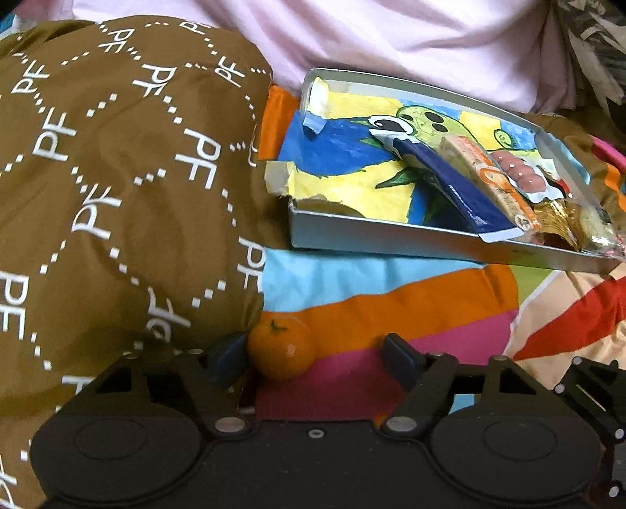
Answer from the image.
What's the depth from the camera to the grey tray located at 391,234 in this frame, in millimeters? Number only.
174
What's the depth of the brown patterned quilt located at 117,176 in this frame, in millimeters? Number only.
124
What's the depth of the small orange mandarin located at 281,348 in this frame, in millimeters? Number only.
138
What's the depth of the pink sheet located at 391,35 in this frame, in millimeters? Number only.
276
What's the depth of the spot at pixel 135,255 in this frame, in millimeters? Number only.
125
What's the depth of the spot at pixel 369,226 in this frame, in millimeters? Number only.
169
